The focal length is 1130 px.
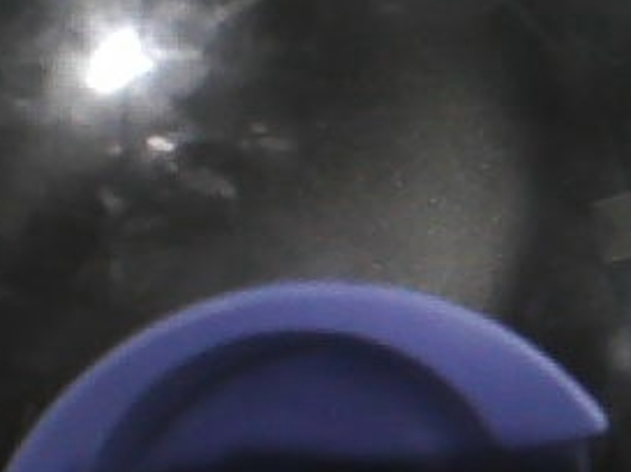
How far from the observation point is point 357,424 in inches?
3.61

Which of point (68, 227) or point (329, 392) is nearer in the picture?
point (329, 392)

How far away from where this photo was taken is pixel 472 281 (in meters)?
0.231

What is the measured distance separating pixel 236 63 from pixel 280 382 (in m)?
0.134

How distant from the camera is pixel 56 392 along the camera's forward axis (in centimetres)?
21.8

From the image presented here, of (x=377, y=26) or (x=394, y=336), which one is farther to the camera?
(x=377, y=26)

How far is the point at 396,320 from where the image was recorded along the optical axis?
0.290ft

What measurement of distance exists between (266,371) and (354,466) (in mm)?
11

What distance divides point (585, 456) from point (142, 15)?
0.143 meters

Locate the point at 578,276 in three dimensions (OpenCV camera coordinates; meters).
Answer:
(0.052, 0.008, 0.224)

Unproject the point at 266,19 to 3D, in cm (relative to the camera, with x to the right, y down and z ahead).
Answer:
(-0.9, -4.1, 21.6)

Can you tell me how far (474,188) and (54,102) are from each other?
3.31 inches

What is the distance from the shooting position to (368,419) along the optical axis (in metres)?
0.092

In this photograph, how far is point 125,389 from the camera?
3.43 inches

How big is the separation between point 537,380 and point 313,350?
0.018 metres

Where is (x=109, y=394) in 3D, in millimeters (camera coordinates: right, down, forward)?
(-16, 12, 87)

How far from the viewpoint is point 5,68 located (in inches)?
7.83

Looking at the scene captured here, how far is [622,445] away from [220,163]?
0.130 meters

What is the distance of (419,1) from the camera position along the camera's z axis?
219mm

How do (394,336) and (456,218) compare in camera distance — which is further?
(456,218)

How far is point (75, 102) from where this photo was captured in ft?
0.676
